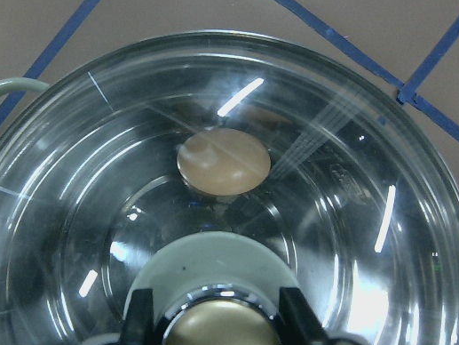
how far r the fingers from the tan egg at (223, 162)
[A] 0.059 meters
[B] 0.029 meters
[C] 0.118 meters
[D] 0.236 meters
C
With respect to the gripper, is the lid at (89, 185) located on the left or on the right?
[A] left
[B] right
A
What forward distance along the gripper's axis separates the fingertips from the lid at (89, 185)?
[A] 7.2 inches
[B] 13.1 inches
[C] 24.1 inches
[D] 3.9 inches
D
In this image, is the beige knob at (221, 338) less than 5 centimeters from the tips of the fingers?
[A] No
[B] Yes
B
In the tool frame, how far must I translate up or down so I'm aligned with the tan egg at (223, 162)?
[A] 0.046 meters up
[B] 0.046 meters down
A
